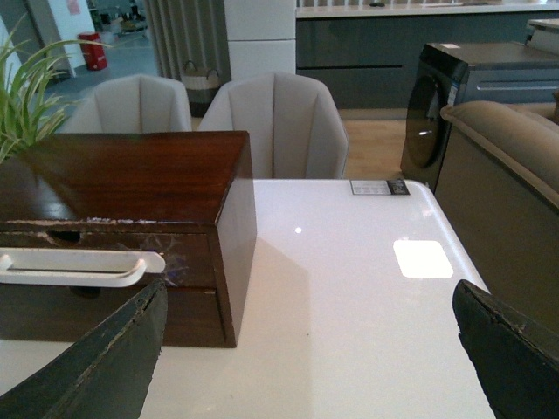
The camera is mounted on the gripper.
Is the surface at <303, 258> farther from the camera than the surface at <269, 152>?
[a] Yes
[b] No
[b]
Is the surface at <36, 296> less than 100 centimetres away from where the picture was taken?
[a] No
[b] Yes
[b]
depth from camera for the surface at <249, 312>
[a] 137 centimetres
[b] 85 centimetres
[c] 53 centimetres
[c]
